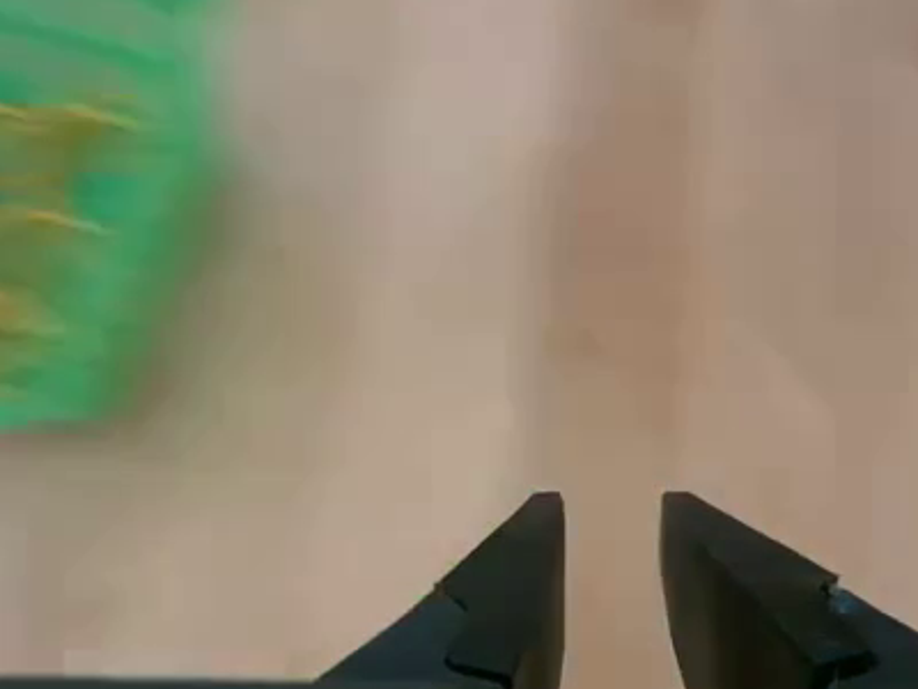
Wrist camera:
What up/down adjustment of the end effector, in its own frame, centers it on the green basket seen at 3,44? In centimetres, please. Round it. up by 8
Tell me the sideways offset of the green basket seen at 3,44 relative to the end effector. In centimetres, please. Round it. left by 16
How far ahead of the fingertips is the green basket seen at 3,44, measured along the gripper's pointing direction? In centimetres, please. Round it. 13
